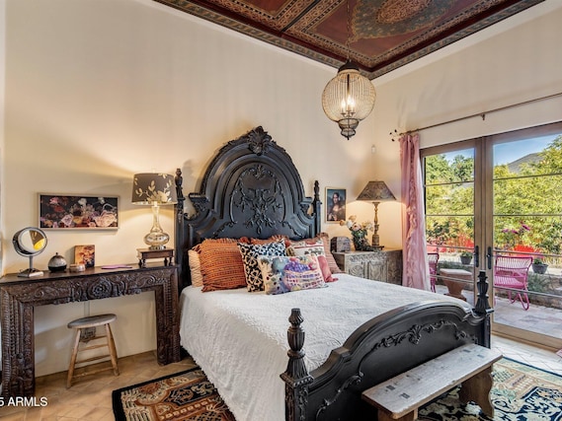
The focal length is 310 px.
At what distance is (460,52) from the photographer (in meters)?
3.77

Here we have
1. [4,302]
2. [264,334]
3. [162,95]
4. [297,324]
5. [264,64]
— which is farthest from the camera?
[264,64]

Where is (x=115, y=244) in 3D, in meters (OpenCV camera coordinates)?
(-1.58, 0.32, 3.05)

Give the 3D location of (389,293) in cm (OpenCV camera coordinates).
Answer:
(95, 72, 269)

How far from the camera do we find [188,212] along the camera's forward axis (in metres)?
3.39

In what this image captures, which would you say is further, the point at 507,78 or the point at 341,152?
the point at 341,152

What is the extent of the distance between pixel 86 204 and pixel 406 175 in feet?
12.5

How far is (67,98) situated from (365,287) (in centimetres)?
322

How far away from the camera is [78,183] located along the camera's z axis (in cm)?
291

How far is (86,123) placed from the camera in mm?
2942

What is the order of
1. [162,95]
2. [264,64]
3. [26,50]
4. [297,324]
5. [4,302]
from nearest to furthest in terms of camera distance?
[297,324]
[4,302]
[26,50]
[162,95]
[264,64]

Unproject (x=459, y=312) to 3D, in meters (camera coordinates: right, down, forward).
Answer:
(1.29, 0.73, 2.21)

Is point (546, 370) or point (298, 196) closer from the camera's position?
point (546, 370)

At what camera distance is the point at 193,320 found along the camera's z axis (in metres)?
2.75

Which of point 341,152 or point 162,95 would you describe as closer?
point 162,95

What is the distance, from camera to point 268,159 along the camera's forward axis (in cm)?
383

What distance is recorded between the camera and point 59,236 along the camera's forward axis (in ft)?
9.29

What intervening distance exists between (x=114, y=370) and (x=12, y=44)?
286 centimetres

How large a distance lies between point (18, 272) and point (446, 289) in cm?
458

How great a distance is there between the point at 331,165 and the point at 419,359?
3032 mm

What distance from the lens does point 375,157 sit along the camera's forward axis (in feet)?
16.2

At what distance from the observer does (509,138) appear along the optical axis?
3384 mm

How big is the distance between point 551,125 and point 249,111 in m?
3.23
